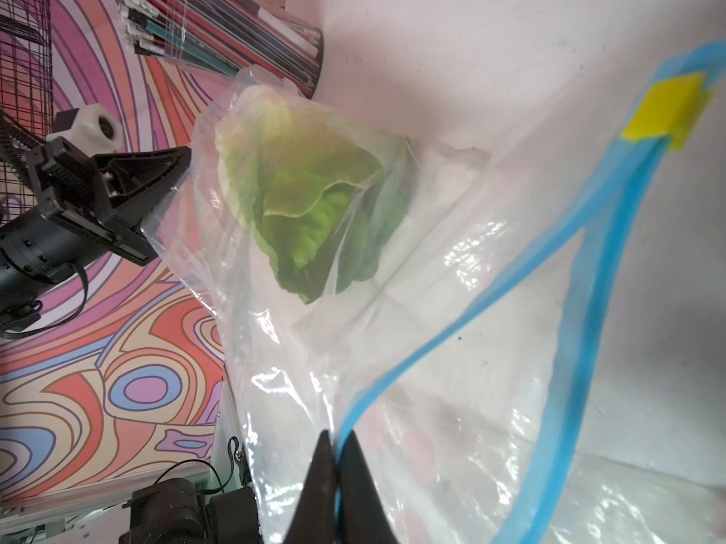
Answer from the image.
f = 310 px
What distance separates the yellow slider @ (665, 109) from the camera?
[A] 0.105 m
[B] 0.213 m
A
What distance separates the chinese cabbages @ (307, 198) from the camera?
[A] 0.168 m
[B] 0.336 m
A
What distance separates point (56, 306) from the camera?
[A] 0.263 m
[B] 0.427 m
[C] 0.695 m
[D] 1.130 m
B
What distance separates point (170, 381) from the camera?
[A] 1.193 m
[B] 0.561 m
B
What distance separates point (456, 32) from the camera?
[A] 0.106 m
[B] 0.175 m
B
